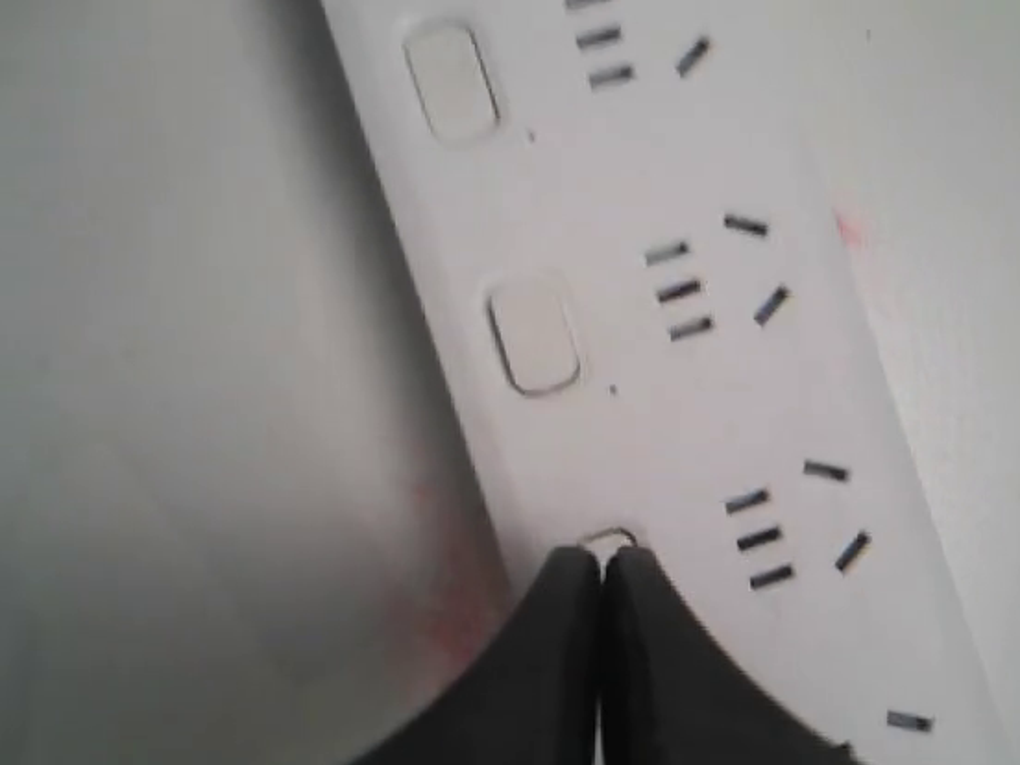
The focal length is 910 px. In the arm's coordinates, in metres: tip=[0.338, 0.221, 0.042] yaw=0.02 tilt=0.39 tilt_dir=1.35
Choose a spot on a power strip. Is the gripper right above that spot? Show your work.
Power strip: at (605, 194)
Spot straight below the gripper: (564, 588)
Offset right in the image: about 0.002 m
Offset up in the image: about 0.069 m
Image right, in the arm's axes = (cos(yaw), sin(yaw)) = (cos(0.02), sin(0.02)) = (1.000, 0.020)
Image up, in the arm's axes = (-sin(yaw), cos(yaw)) = (-0.020, 1.000)
Move = offset right * image right + offset up * image up = 0.002 * (1.000, 0.020) + 0.069 * (-0.020, 1.000) = (0.001, 0.069) m
New position = tip + move = (0.338, 0.221) + (0.001, 0.069) = (0.339, 0.290) m
Length of the move = sqrt(0.001^2 + 0.069^2) = 0.069 m
Lined up (within 0.02 m)? 0.069 >= 0.02, so no
